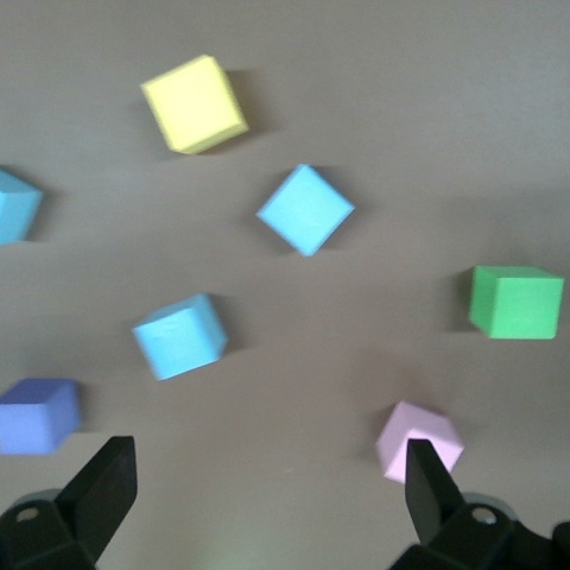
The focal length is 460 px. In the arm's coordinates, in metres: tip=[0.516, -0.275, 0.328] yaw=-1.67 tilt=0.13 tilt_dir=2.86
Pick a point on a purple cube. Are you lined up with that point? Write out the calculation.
Purple cube: at (30, 420)
Where the gripper would land: (296, 281)
Offset right in the image: about -0.281 m
Offset up in the image: about -0.134 m
Image right, in the arm's axes = (cos(yaw), sin(yaw)) = (cos(-1.67), sin(-1.67)) = (-0.099, -0.995)
Image up, in the arm's axes = (-sin(yaw), cos(yaw)) = (0.995, -0.099)
Move = offset right * image right + offset up * image up = -0.281 * (-0.099, -0.995) + (-0.134) * (0.995, -0.099) = (-0.106, 0.293) m
Target = tip + move = (0.516, -0.275) + (-0.106, 0.293) = (0.410, 0.018) m
Distance to move = sqrt((-0.106)^2 + 0.293^2) = 0.312 m
Lined up (within 0.02 m)? 0.312 >= 0.02, so no
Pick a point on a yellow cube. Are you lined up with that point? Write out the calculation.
Yellow cube: at (191, 100)
Where the gripper would land: (296, 281)
Offset right in the image: about -0.085 m
Offset up in the image: about 0.172 m
Image right, in the arm's axes = (cos(yaw), sin(yaw)) = (cos(-1.67), sin(-1.67)) = (-0.099, -0.995)
Image up, in the arm's axes = (-sin(yaw), cos(yaw)) = (0.995, -0.099)
Move = offset right * image right + offset up * image up = -0.085 * (-0.099, -0.995) + 0.172 * (0.995, -0.099) = (0.180, 0.068) m
Target = tip + move = (0.516, -0.275) + (0.180, 0.068) = (0.696, -0.207) m
Distance to move = sqrt(0.180^2 + 0.068^2) = 0.192 m
Lined up (within 0.02 m)? 0.192 >= 0.02, so no
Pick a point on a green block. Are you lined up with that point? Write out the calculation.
Green block: at (515, 302)
Where the gripper would land: (296, 281)
Offset right in the image: about 0.206 m
Offset up in the image: about -0.012 m
Image right, in the arm's axes = (cos(yaw), sin(yaw)) = (cos(-1.67), sin(-1.67)) = (-0.099, -0.995)
Image up, in the arm's axes = (-sin(yaw), cos(yaw)) = (0.995, -0.099)
Move = offset right * image right + offset up * image up = 0.206 * (-0.099, -0.995) + (-0.012) * (0.995, -0.099) = (-0.032, -0.204) m
Target = tip + move = (0.516, -0.275) + (-0.032, -0.204) = (0.484, -0.479) m
Distance to move = sqrt((-0.032)^2 + (-0.204)^2) = 0.206 m
Lined up (within 0.02 m)? 0.206 >= 0.02, so no
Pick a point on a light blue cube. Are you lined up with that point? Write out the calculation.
Light blue cube: at (304, 210)
Where the gripper would land: (296, 281)
Offset right in the image: about 0.009 m
Offset up in the image: about 0.076 m
Image right, in the arm's axes = (cos(yaw), sin(yaw)) = (cos(-1.67), sin(-1.67)) = (-0.099, -0.995)
Image up, in the arm's axes = (-sin(yaw), cos(yaw)) = (0.995, -0.099)
Move = offset right * image right + offset up * image up = 0.009 * (-0.099, -0.995) + 0.076 * (0.995, -0.099) = (0.075, -0.016) m
Target = tip + move = (0.516, -0.275) + (0.075, -0.016) = (0.591, -0.291) m
Distance to move = sqrt(0.075^2 + (-0.016)^2) = 0.077 m
Lined up (within 0.02 m)? 0.077 >= 0.02, so no
